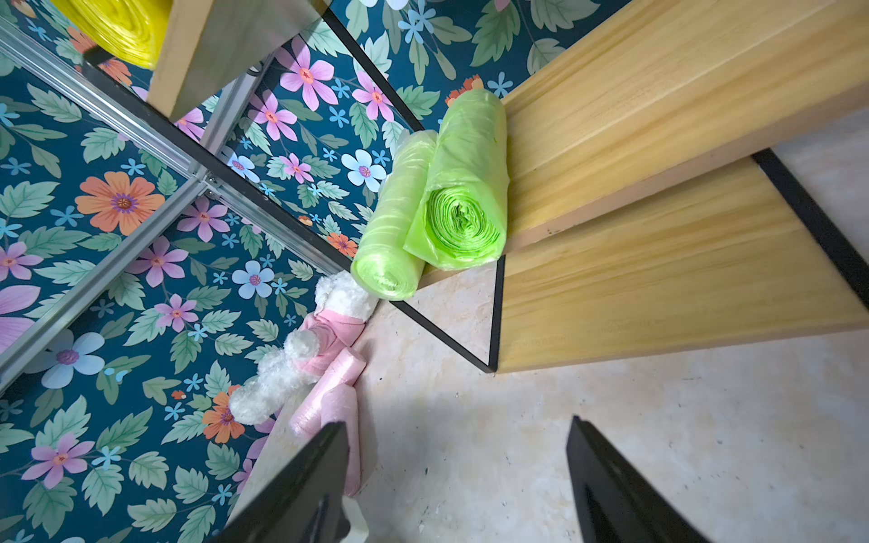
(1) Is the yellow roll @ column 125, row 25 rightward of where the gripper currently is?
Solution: nope
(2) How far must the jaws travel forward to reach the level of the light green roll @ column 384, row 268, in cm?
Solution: 11.6 cm
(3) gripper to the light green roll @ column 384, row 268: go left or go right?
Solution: left
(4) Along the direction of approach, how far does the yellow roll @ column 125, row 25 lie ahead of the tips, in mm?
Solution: 101 mm
